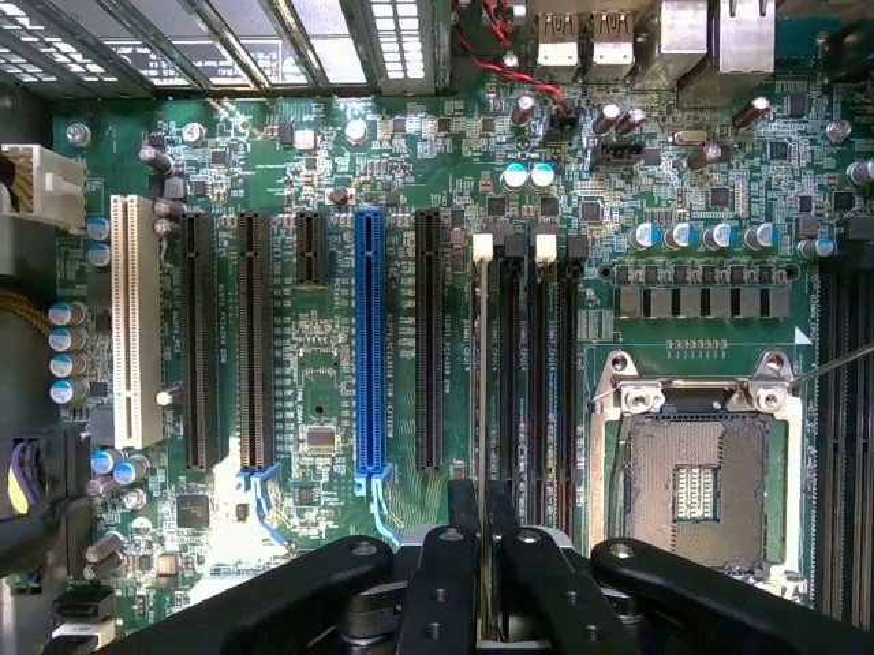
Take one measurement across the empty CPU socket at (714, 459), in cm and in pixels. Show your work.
True size ≈ 7.5 cm
Endpoints: (593, 458), (800, 460)
Size in the image = √((800 − 593)² + (460 − 458)²) = 207 px
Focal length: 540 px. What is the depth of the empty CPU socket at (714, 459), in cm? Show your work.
Distance = focal length × true size ÷ size in the image = 540 × 7.5 ÷ 207 = 19.6 cm
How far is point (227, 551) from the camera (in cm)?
19.6
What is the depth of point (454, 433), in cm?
19.3
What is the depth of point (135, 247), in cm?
17.7
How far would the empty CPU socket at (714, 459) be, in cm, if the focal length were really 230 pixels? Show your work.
Distance = focal length × true size ÷ size in the image = 230 × 7.5 ÷ 207 = 8.3 cm
